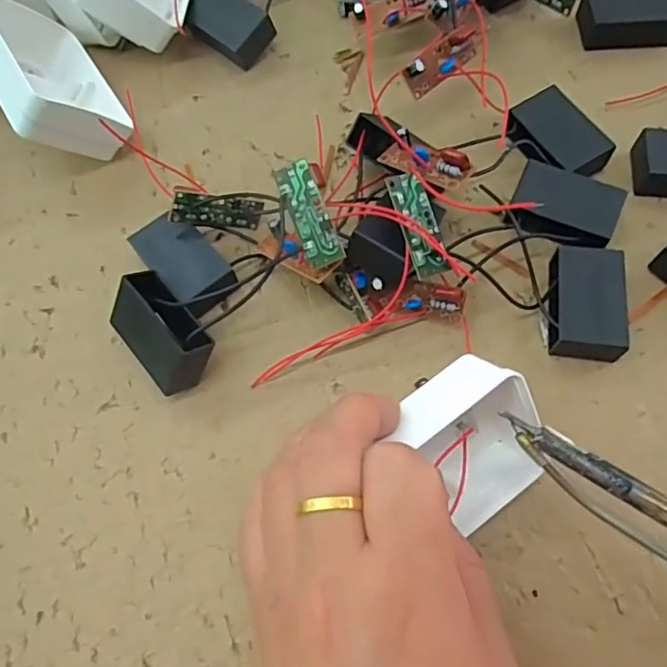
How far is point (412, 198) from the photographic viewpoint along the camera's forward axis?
0.236 metres

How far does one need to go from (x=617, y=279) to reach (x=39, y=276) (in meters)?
0.270

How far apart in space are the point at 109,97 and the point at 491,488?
0.275 m

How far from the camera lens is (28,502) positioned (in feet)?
0.773

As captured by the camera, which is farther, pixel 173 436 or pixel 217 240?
pixel 217 240

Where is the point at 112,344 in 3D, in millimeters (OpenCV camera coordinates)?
(-102, 5, 260)

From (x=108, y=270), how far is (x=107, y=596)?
0.148 metres

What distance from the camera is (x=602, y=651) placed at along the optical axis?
0.674 feet

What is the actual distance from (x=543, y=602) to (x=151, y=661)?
5.84 inches

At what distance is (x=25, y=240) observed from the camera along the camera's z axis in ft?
0.940

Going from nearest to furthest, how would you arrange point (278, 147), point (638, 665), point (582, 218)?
point (638, 665), point (582, 218), point (278, 147)

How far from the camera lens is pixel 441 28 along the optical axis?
286mm

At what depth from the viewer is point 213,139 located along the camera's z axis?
0.308 metres

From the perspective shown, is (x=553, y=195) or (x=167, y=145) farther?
(x=167, y=145)

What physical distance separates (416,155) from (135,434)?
0.171 m

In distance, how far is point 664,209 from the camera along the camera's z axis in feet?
0.909

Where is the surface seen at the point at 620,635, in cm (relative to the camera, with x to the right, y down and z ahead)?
(10.5, 11.1, 20.7)

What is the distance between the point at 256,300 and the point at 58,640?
0.158 m

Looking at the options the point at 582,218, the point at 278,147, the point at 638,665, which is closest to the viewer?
the point at 638,665

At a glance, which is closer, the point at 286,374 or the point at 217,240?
the point at 286,374

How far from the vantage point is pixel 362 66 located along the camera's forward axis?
12.68 inches

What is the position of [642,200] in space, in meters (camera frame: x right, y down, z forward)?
(0.154, -0.066, 0.280)

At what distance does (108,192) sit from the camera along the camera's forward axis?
0.971 feet
